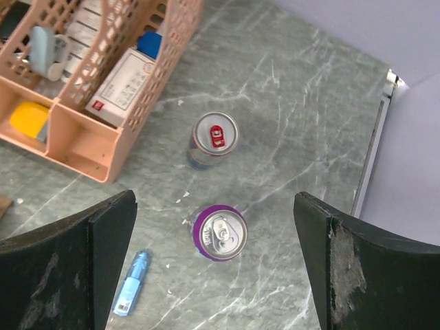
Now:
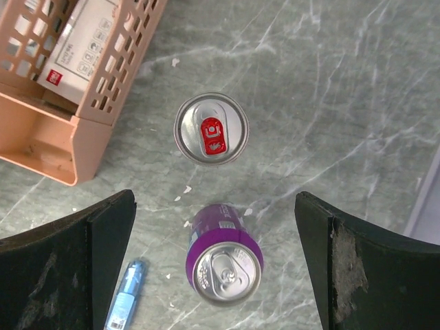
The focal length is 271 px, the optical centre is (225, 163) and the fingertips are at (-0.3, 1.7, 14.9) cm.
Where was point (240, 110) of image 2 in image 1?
[234, 123]
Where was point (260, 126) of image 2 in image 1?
[240, 149]
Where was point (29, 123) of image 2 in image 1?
[69, 138]
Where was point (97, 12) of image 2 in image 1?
[133, 65]
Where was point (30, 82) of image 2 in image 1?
[80, 107]
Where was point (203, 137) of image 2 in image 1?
[211, 136]
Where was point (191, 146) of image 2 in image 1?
[203, 142]
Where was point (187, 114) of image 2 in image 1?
[201, 123]
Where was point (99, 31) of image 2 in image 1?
[133, 77]
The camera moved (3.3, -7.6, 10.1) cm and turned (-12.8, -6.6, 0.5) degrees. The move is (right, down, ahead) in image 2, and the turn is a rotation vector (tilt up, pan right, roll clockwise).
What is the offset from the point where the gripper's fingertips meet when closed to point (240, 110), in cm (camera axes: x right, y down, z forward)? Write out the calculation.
In image 1: (234, 123)
Lens distortion: small
With the camera's turn undone = (234, 123) rotated by (12.8, 6.6, -0.5) degrees = (267, 57)
Parallax in y = 57 - 110 = -53 px
Pixels from centre = 57 - 163 = -106 px
Depth = (focal length · move down - pixels from centre · move ahead) / parallax = (271 · (-7.6) - (-106) · 10.1) / (-53) = (-2059.6 - (-1070.6)) / (-53) = -989 / (-53) = 18.7 cm
Right of the camera = (x - centre x) · depth / focal length = (240 - 225) · 18.7 / 271 = 1.0 cm
Down from the camera = (y - centre y) · depth / focal length = (110 - 163) · 18.7 / 271 = -3.7 cm
From the fingertips = (right, down, depth) - fingertips = (1.0, -3.7, 18.7) - (-0.3, 1.7, 14.9) = (1.3, -5.4, 3.8) cm
Between the fingers? no
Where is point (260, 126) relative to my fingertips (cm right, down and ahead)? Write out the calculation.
In image 1: (240, 149)
Lens distortion: small
With the camera's turn undone = (240, 149) rotated by (12.8, 6.6, -0.5) degrees = (273, 86)
Parallax in y = 86 - 126 = -40 px
Pixels from centre = 86 - 163 = -77 px
Depth = (focal length · move down - pixels from centre · move ahead) / parallax = (271 · (-7.6) - (-77) · 10.1) / (-40) = (-2059.6 - (-777.7)) / (-40) = -1281.9 / (-40) = 32.0 cm
Right of the camera = (x - centre x) · depth / focal length = (260 - 225) · 32.0 / 271 = 4.1 cm
Down from the camera = (y - centre y) · depth / focal length = (126 - 163) · 32.0 / 271 = -4.4 cm
From the fingertips = (right, down, depth) - fingertips = (4.1, -4.4, 32.0) - (-0.3, 1.7, 14.9) = (4.4, -6.1, 17.1) cm
Between the fingers? no
